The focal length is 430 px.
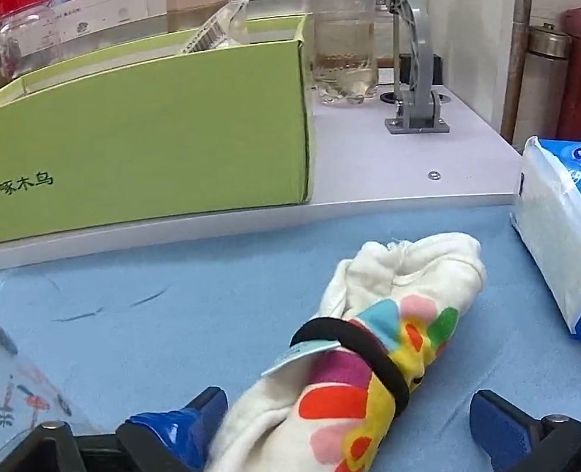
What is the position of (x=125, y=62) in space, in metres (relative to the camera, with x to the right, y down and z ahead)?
(-0.144, -0.151, 0.336)

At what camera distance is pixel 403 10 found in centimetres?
30.5

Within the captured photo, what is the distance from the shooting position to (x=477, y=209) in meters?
0.24

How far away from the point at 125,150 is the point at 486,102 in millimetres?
287

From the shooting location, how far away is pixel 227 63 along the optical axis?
7.58 inches

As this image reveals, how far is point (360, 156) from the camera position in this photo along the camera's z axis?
0.29m

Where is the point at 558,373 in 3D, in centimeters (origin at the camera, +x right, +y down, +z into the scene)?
(10.7, 5.4, 14.5)

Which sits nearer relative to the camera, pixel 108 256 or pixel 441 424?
pixel 441 424

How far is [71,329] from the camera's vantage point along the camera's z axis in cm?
19.9

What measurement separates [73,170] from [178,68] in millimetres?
86

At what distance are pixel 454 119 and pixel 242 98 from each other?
0.21 meters

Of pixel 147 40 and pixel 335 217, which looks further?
pixel 147 40

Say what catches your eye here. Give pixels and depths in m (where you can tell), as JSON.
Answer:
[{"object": "black elastic hair band", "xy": [360, 348]}, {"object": "blue cloth-covered table", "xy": [170, 311], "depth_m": 0.201}, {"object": "open green cardboard box", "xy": [123, 142], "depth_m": 0.216}]

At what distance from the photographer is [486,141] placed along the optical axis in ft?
0.98

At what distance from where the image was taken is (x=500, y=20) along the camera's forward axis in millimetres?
281

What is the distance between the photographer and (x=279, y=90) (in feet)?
0.65

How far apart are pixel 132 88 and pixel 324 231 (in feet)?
0.42

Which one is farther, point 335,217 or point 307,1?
point 307,1
